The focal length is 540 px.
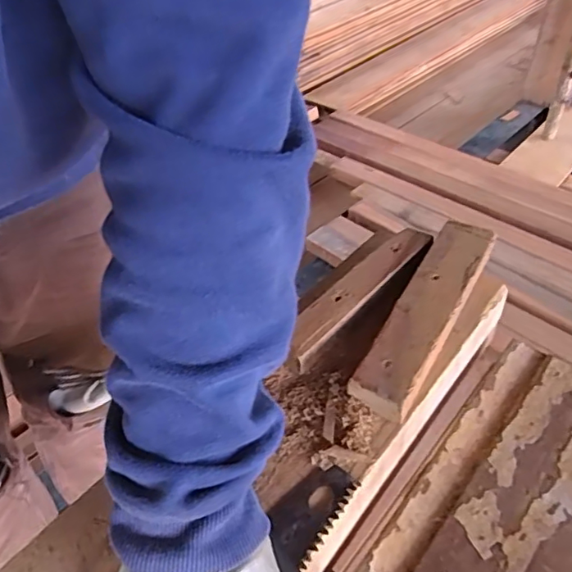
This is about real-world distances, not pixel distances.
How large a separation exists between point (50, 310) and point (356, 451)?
0.332 meters

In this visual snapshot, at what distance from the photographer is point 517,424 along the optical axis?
0.419 m

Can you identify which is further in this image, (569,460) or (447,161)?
(447,161)

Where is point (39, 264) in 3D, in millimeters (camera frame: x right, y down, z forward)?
(-219, -20, 480)

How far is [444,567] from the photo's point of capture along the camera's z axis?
0.352 m

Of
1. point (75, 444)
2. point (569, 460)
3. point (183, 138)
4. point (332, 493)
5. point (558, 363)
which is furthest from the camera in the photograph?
point (75, 444)

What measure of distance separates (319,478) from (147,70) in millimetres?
270

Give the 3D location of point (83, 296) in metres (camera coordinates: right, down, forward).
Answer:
(-0.201, 0.010, 0.535)

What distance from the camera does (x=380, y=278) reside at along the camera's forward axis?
456mm

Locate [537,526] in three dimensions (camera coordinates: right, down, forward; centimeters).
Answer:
(16.9, 16.2, 36.2)

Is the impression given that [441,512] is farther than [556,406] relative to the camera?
No

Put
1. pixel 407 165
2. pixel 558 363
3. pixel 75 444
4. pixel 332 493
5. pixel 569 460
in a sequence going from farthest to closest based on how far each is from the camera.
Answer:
pixel 407 165 → pixel 75 444 → pixel 558 363 → pixel 569 460 → pixel 332 493

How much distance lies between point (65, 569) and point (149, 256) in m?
0.227

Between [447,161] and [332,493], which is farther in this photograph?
[447,161]

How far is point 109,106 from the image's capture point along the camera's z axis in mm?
214

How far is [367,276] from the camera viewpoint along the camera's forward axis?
1.514 feet

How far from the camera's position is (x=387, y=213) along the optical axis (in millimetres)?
1549

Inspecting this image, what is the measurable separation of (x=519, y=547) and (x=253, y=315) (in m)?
0.258

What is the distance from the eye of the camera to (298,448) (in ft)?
1.219

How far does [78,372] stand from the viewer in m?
0.603

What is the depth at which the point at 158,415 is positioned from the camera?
25.5 centimetres

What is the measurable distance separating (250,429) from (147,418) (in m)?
0.050
